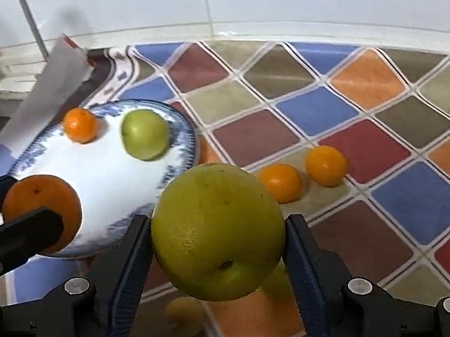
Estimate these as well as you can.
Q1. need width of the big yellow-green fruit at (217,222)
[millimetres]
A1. From the image, the width of the big yellow-green fruit at (217,222) is estimated at 44 mm.

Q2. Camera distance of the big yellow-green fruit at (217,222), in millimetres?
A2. Seen from the camera, the big yellow-green fruit at (217,222) lies at a depth of 100 mm.

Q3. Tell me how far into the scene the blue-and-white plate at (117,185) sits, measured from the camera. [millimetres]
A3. In this image, the depth of the blue-and-white plate at (117,185) is roughly 305 mm.

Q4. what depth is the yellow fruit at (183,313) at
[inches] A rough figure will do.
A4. The yellow fruit at (183,313) appears at a camera distance of 7 in.

